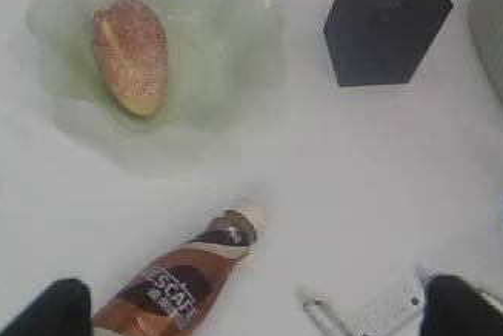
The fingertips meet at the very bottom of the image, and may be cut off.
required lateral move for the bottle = Left.
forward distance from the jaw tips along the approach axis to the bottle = 31.7 cm.
